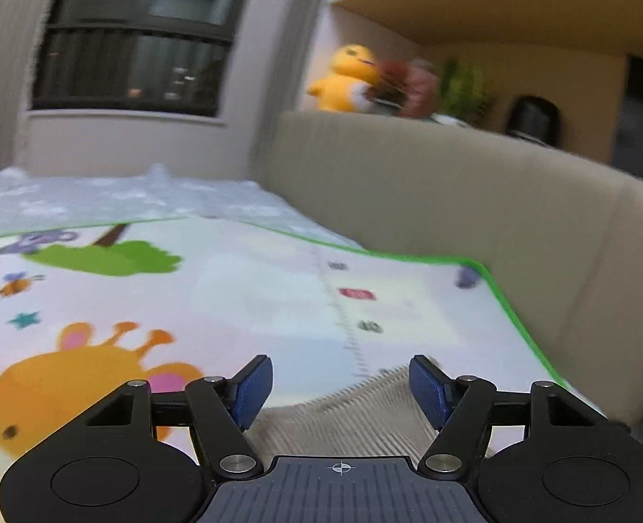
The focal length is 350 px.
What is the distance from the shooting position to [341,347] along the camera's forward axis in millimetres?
390

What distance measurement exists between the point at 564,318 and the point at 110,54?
240.5 cm

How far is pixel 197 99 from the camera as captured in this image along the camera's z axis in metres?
1.959

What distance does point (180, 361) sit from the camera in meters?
0.294

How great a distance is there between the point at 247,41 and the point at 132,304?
204.4 centimetres

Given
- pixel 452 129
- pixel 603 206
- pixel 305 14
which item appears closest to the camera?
pixel 603 206

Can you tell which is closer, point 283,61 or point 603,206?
point 603,206

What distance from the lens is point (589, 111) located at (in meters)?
0.768

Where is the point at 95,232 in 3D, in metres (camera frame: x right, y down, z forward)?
(-0.425, -0.059, 0.555)

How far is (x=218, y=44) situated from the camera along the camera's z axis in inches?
73.36

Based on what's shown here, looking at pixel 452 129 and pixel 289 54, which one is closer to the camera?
pixel 452 129

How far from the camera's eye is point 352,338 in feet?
1.351

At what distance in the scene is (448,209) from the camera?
24.91 inches

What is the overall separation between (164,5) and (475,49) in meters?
1.817

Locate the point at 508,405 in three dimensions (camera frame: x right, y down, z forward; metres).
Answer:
(0.049, 0.038, 0.077)

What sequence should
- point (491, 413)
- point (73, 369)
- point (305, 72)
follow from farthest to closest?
point (305, 72), point (73, 369), point (491, 413)

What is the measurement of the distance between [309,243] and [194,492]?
636 millimetres

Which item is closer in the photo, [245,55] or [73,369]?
[73,369]

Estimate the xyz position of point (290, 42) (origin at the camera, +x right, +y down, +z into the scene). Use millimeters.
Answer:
(-206, -1328, 1823)

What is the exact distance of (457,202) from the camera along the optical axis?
0.618 m

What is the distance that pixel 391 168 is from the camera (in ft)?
2.542

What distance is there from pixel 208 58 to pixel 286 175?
1.342m
